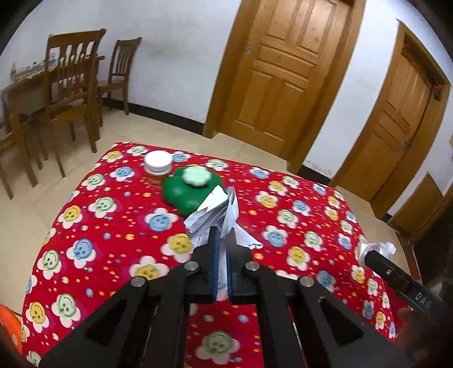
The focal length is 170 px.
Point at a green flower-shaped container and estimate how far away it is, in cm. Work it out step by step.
Location: (189, 189)
Opposite edges: (170, 204), (208, 170)
Size in pixels = sqrt((208 - 170)^2 + (204 - 170)^2) = 51 px
Actual size: about 7.2 cm
Depth = focal length * actual size / size in pixels = 170 * 7.2 / 51 = 24.0 cm
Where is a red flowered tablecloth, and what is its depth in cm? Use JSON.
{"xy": [113, 226], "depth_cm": 18.1}
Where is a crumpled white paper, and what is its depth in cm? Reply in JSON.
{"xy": [218, 215], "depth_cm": 13.5}
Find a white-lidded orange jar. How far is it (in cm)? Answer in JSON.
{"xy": [158, 167], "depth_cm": 23.0}
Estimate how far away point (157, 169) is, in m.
0.231
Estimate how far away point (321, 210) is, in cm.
31.7
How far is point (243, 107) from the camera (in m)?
1.564
